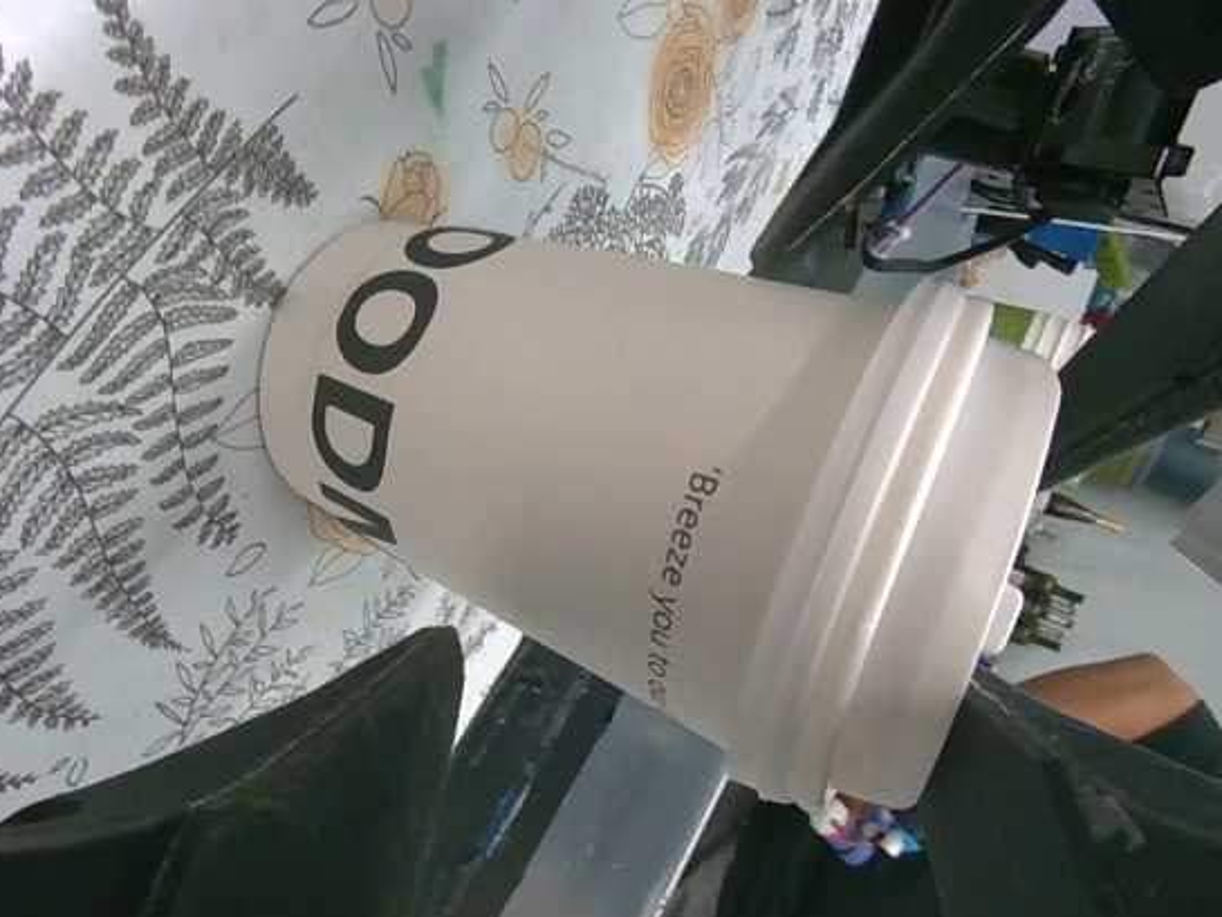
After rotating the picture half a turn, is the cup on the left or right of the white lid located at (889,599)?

Right.

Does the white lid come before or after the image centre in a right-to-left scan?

Before.

